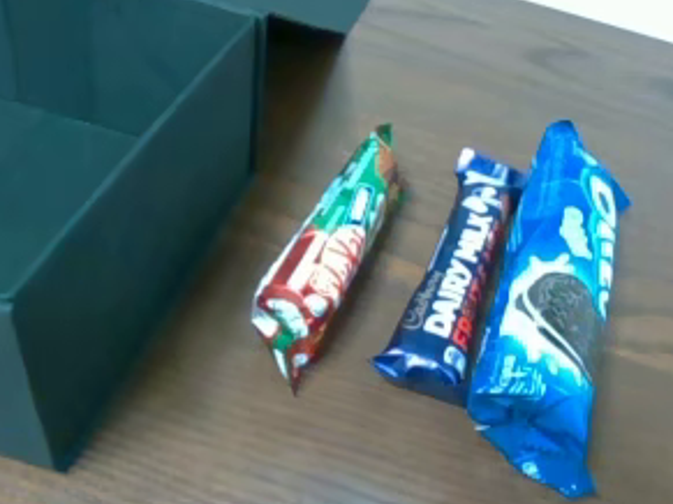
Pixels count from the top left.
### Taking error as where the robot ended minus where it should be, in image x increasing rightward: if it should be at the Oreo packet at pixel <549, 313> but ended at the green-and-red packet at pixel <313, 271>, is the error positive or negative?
Negative

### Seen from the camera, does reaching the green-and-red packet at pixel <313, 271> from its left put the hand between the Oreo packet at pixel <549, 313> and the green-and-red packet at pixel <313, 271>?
No

